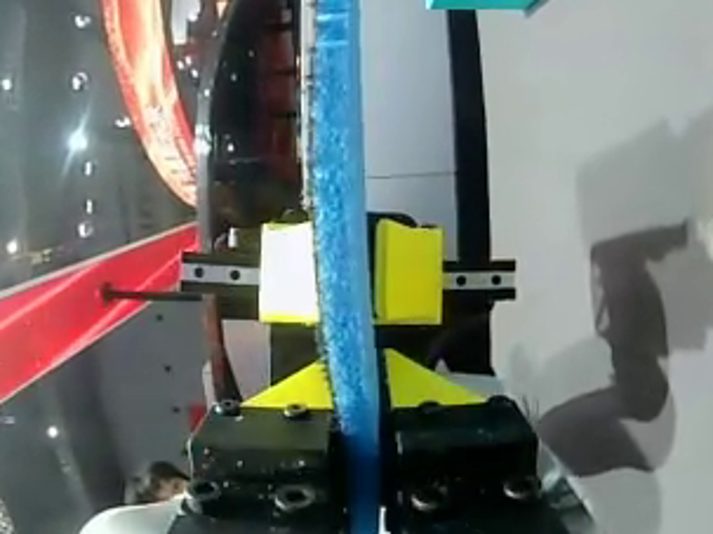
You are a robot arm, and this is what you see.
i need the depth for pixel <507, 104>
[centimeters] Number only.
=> 73.8
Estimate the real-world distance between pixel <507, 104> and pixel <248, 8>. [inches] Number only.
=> 83.8
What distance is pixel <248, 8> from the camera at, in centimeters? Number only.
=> 235.5
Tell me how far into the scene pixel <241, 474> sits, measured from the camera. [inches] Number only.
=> 2.9
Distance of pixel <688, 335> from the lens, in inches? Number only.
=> 12.9
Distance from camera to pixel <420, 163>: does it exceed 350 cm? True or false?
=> False.
